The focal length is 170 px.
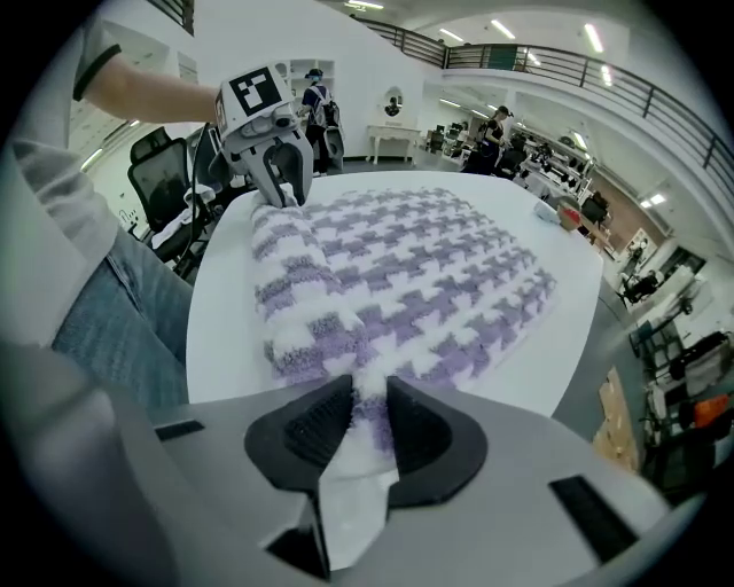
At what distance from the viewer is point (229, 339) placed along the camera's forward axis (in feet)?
0.393

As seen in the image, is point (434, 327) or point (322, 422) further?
point (434, 327)

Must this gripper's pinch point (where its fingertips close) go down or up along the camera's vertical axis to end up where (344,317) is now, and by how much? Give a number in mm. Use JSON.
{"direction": "up", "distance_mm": 39}

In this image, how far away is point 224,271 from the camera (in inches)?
6.46

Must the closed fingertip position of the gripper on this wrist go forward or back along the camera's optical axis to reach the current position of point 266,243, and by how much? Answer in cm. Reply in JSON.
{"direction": "forward", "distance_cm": 3.5}

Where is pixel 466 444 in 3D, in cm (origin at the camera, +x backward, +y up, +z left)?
(-4.3, -4.9, -3.3)

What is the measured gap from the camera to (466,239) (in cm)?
20.5

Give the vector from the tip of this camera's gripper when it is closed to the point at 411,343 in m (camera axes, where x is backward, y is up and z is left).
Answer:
(-0.016, 0.019, -0.039)

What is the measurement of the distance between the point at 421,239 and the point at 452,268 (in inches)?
2.14

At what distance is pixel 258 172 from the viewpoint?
0.160 m

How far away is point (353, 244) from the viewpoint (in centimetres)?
18.6

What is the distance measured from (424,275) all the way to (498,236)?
169 mm

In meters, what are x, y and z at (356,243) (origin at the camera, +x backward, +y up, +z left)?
(-0.188, 0.060, 0.012)

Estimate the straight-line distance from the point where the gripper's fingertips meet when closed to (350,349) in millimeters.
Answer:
20

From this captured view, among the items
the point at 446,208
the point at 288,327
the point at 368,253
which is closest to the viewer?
the point at 288,327

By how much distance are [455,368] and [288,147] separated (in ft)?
1.056

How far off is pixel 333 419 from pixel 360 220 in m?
0.214

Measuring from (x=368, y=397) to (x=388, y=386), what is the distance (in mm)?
14

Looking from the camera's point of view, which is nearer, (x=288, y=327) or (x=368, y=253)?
(x=288, y=327)

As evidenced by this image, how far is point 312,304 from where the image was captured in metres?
0.121

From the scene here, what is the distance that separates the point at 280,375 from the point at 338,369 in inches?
1.59

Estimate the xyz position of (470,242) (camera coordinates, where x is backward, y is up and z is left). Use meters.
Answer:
(-0.201, 0.071, -0.135)

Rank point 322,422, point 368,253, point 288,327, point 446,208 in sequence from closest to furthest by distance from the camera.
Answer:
point 322,422 < point 288,327 < point 368,253 < point 446,208

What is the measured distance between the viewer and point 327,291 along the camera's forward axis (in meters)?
0.127

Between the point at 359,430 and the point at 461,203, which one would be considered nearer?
the point at 359,430

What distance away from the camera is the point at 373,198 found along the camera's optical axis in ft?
0.841

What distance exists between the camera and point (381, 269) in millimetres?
165
